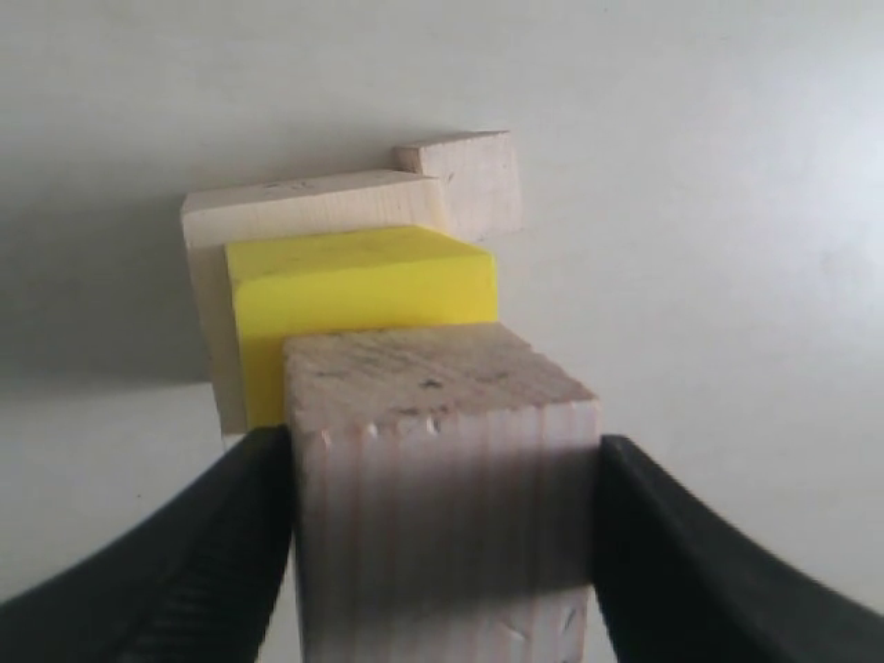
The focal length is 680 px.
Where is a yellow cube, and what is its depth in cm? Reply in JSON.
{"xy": [384, 276], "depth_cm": 15.3}
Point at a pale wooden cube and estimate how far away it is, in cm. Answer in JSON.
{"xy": [446, 442], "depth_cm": 10.0}
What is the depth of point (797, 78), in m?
0.341
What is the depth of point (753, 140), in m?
0.341
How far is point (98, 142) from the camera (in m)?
0.250
